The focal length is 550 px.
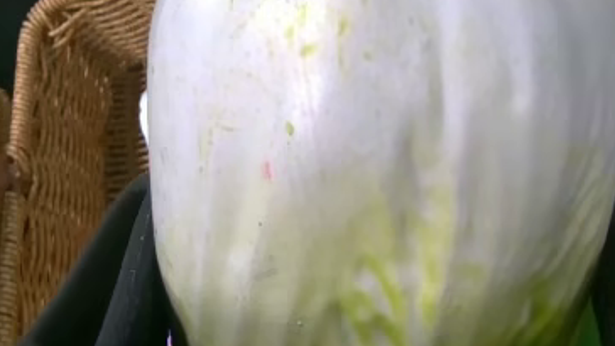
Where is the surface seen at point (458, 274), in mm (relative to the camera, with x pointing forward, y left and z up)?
(75, -21, -14)

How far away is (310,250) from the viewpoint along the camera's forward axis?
7.5 centimetres

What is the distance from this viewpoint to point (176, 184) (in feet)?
0.27

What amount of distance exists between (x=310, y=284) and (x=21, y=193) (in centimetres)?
22.5

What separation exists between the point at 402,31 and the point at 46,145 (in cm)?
25.1

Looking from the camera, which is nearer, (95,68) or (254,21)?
(254,21)

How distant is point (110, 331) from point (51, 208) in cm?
21.5

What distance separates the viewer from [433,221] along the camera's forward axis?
0.07 meters

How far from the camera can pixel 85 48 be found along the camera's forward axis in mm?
316

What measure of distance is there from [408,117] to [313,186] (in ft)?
0.05

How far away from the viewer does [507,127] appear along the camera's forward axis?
0.07 m

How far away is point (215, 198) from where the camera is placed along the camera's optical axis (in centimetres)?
7.9

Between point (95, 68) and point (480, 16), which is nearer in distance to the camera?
point (480, 16)

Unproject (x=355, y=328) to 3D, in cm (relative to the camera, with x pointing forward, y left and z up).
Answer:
(7.6, -0.7, -2.2)

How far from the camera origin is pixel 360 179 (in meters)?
0.07

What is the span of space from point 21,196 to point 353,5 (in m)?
0.23

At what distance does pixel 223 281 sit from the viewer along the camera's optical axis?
8.0cm

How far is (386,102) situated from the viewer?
7.2 cm

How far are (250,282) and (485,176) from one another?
0.04 metres

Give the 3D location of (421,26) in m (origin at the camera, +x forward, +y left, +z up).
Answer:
(0.072, -0.015, 0.019)

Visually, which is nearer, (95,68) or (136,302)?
(136,302)
